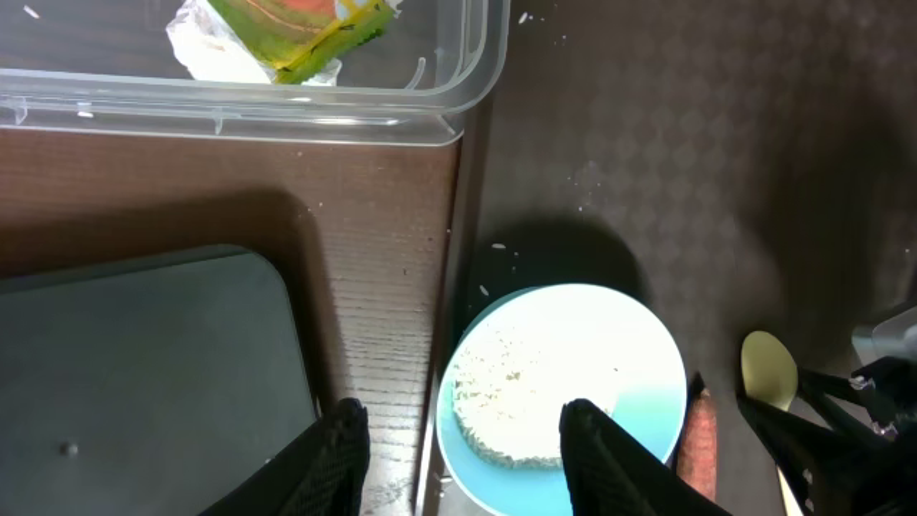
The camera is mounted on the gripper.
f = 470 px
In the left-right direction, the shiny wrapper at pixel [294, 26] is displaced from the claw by 0.063 m left.
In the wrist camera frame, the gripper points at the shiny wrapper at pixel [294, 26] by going up.
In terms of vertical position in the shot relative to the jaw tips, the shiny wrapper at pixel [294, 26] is further up.
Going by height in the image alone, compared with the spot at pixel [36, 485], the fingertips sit higher.
